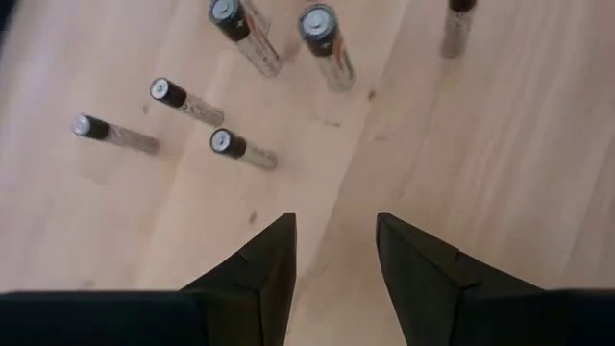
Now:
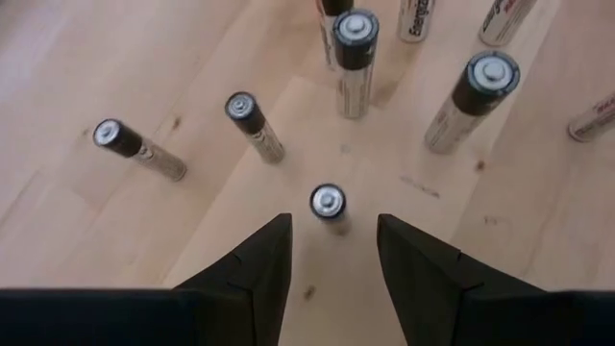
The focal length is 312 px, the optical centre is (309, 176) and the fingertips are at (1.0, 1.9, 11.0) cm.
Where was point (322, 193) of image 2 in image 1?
[217, 135]
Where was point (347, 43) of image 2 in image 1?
[219, 22]
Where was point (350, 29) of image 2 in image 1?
[219, 11]
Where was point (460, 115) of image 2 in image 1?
[317, 58]
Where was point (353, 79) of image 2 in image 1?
[245, 47]
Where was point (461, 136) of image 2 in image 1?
[339, 74]
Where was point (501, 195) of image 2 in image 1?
[388, 116]
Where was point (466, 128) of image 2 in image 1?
[332, 66]
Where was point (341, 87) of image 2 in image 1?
[246, 56]
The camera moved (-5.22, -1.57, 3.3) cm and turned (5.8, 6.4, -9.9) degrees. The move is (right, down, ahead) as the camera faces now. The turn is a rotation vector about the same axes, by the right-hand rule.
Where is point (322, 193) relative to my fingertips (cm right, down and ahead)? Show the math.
Same point in image 1: (217, 135)
Lens distortion: small
Corrected for the turn = (217, 135) rotated by (-5.8, -6.4, 9.9) degrees = (185, 147)
Shift in x = 185 - 322 = -137 px
Pixels from centre = 185 - 309 = -124 px
Depth = (focal length * move right - pixels from centre * move ahead) / shift = (312 * (-5.22) - (-124) * 3.3) / (-137) = (-1628.64 - (-409.2)) / (-137) = -1219.44 / (-137) = 8.9 cm
Right of the camera = (x - centre x) * depth / focal length = (322 - 309) * 8.9 / 312 = 0.4 cm
Down from the camera = (y - centre y) * depth / focal length = (193 - 176) * 8.9 / 312 = 0.5 cm
From the fingertips = (right, down, depth) - fingertips = (0.4, 0.5, 8.9) - (1.0, 1.9, 11.0) = (-0.6, -1.4, -2.1) cm
Between the fingers? no
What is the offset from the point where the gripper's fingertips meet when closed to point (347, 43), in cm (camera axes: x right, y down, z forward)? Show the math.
Same point in image 1: (219, 22)
Lens distortion: small
Corrected for the turn = (219, 22) rotated by (-5.8, -6.4, 9.9) degrees = (210, 39)
Shift in x = 210 - 347 = -137 px
Pixels from centre = 210 - 309 = -99 px
Depth = (focal length * move right - pixels from centre * move ahead) / shift = (312 * (-5.22) - (-99) * 3.3) / (-137) = (-1628.64 - (-326.7)) / (-137) = -1301.94 / (-137) = 9.5 cm
Right of the camera = (x - centre x) * depth / focal length = (347 - 309) * 9.5 / 312 = 1.2 cm
Down from the camera = (y - centre y) * depth / focal length = (43 - 176) * 9.5 / 312 = -4.0 cm
From the fingertips = (right, down, depth) - fingertips = (1.2, -4.0, 9.5) - (1.0, 1.9, 11.0) = (0.2, -5.9, -1.5) cm
Between the fingers? no
